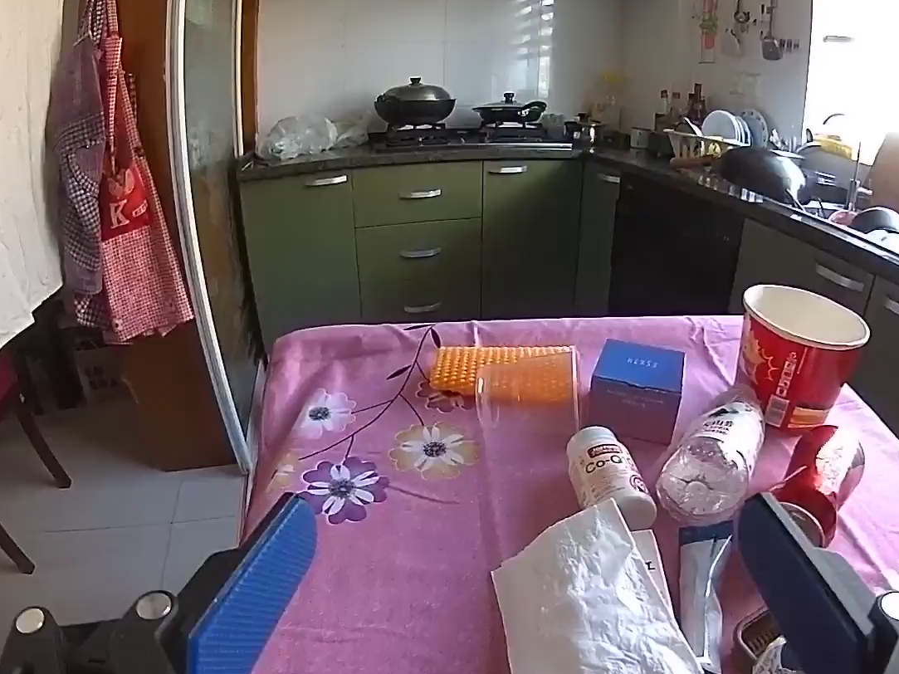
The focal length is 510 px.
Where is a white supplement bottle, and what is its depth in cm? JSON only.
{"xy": [610, 474], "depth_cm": 33.3}
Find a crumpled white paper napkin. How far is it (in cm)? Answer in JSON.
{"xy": [589, 611], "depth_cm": 24.3}
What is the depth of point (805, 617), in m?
0.071
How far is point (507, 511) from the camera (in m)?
0.361
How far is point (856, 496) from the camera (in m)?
0.365
